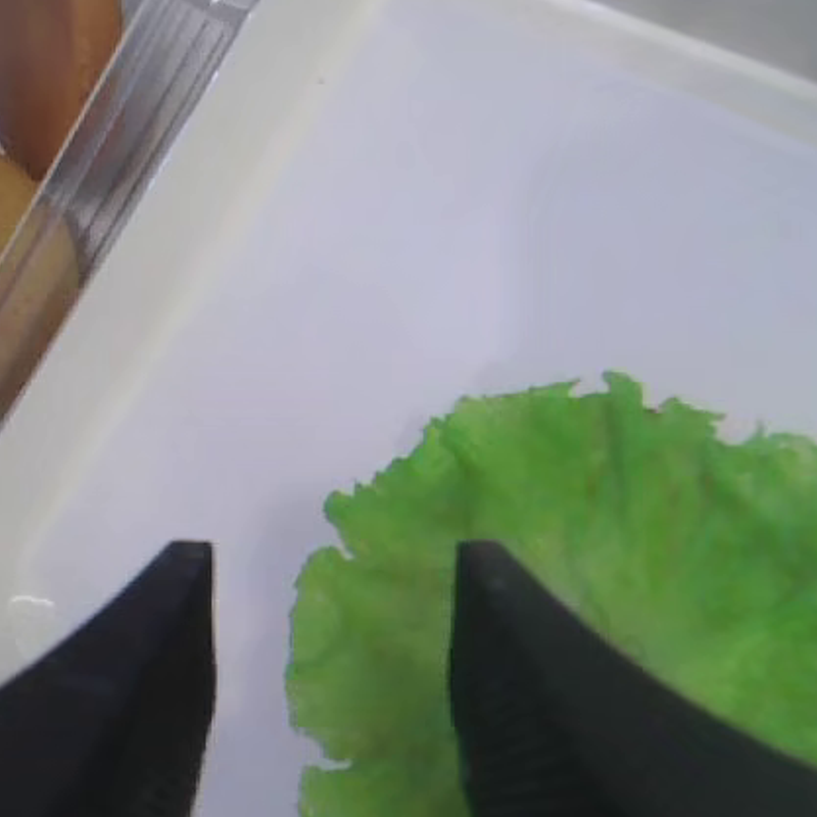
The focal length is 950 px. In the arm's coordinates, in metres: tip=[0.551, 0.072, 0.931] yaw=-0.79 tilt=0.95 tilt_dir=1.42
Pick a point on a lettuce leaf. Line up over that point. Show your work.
Lettuce leaf: at (757, 571)
Going straight down, the gripper lands at: (619, 658)
Error right in the picture ~ 0.031 m
Error up in the picture ~ 0.011 m
Picture right, in the arm's axes = (cos(yaw), sin(yaw)) = (cos(-0.79), sin(-0.79)) = (0.704, -0.710)
Picture up, in the arm's axes = (-sin(yaw), cos(yaw)) = (0.710, 0.704)
Move = error right * picture right + error up * picture up = 0.031 * (0.704, -0.710) + 0.011 * (0.710, 0.704) = (0.030, -0.014) m
New position = tip + move = (0.551, 0.072) + (0.030, -0.014) = (0.581, 0.058) m
Length of the move = sqrt(0.030**2 + (-0.014)**2) = 0.033 m
Lined up before the move (within 0.02 m)? 0.033 >= 0.02, so no
